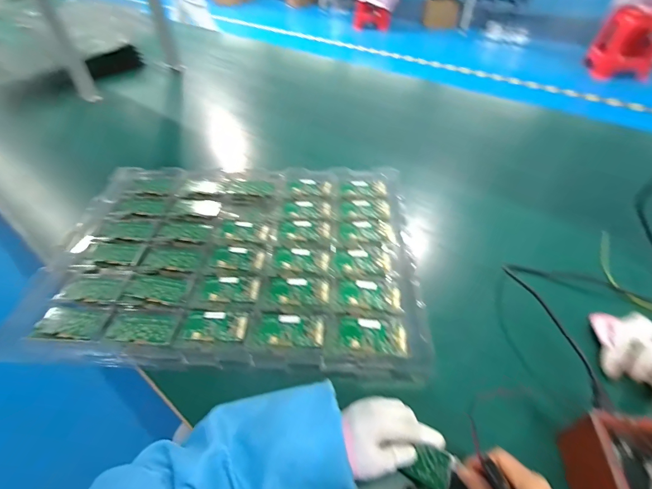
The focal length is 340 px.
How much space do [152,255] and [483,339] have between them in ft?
1.976

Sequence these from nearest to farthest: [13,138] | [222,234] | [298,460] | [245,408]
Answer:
1. [298,460]
2. [245,408]
3. [222,234]
4. [13,138]

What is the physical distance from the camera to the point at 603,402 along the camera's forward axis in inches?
16.37

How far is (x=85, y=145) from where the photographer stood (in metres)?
1.136

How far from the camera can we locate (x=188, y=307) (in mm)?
540

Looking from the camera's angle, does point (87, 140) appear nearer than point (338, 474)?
No

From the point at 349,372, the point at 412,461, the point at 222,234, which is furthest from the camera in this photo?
the point at 222,234

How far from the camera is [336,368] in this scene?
47.6 centimetres

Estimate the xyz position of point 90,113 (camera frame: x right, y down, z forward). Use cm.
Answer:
(-80.9, -44.8, 109.9)

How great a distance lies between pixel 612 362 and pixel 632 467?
15.1 centimetres

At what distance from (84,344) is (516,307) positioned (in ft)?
2.216

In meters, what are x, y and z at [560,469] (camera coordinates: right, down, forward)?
(0.283, 0.272, 0.430)

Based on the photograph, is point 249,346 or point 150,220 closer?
point 249,346

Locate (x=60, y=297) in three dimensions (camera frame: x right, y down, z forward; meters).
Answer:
(-0.449, 0.089, 0.554)

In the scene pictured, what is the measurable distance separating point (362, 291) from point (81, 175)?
1172 millimetres

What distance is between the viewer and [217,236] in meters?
0.647

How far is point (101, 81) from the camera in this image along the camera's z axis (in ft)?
3.690

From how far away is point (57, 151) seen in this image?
1108mm

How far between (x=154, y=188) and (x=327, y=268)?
1.556 feet

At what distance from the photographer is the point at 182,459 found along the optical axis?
1.171 ft

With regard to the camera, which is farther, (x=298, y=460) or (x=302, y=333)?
(x=302, y=333)

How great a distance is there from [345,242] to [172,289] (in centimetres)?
31.8

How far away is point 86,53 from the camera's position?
43.54 inches
